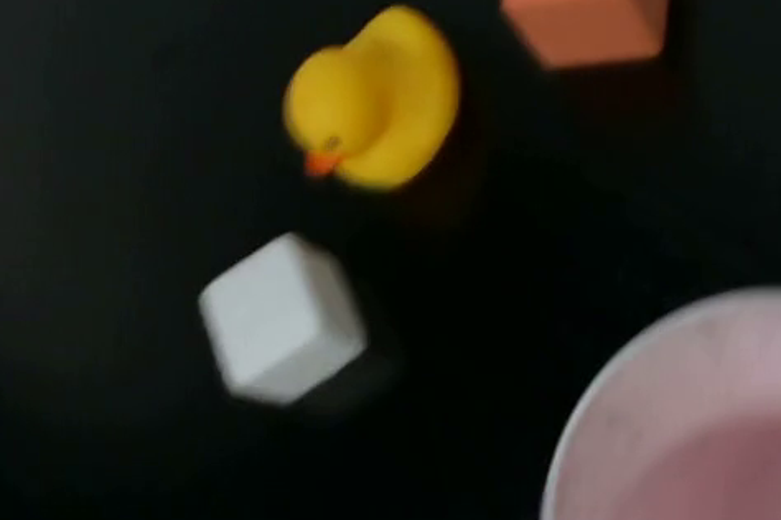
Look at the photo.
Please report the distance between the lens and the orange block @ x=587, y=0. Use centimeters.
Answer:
31.6 cm
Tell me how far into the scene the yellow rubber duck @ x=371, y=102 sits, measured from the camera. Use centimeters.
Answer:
33.2 cm
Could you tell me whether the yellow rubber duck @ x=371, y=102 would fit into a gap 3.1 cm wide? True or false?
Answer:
false
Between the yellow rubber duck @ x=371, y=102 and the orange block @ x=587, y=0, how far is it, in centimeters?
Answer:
7.8 cm
